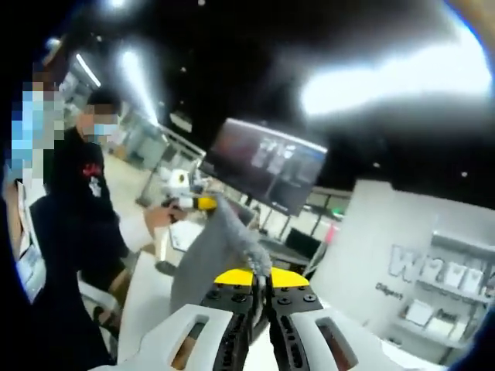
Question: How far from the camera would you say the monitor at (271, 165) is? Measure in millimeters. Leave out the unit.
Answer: 746

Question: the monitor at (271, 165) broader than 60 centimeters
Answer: Nope.

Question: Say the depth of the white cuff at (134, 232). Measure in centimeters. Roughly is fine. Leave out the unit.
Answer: 37

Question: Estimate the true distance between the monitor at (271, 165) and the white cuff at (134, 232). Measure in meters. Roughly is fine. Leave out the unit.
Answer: 0.61

